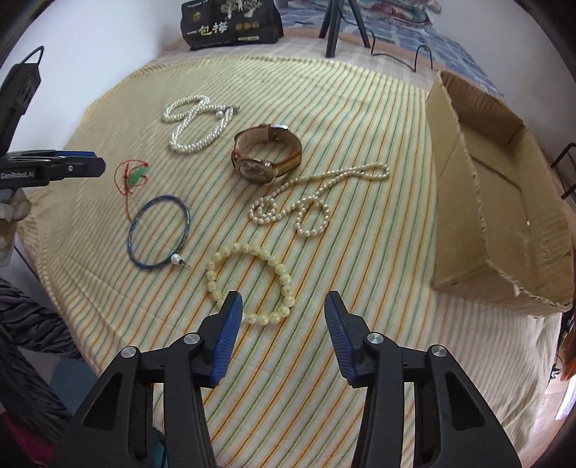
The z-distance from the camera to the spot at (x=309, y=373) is 12.2 centimeters.
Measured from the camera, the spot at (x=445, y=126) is 14.0 centimeters away.
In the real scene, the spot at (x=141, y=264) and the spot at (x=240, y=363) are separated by 11.3 centimeters, point to point.
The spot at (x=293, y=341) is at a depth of 13.1 centimeters.
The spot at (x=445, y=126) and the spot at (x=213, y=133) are 22.4 centimeters apart.
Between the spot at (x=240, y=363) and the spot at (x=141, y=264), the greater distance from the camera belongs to the spot at (x=141, y=264).
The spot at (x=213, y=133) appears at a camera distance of 19.9 centimeters.
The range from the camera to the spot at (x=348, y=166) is 17.6 centimeters.
